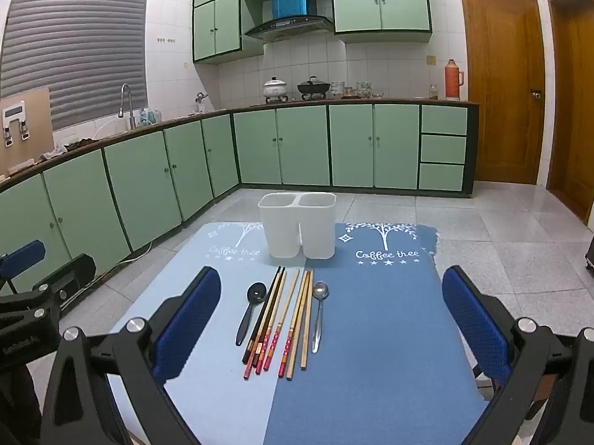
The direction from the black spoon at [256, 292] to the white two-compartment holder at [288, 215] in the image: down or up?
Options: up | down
up

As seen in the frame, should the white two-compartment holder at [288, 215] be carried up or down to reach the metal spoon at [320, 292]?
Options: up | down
down

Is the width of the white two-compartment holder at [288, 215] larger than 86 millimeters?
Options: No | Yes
Yes

